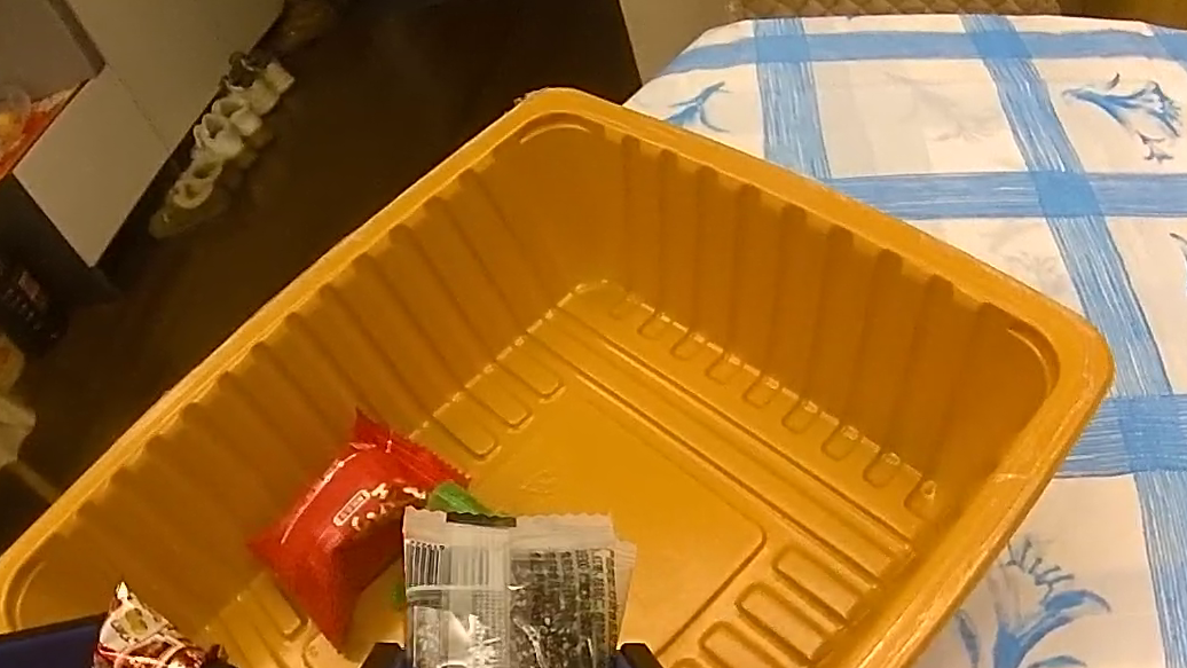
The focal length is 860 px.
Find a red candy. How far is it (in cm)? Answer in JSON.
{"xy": [337, 536], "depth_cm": 25.6}
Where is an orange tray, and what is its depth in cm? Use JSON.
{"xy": [814, 407], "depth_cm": 26.2}
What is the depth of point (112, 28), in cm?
172.5
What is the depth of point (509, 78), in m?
1.884
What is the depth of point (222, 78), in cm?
212.4
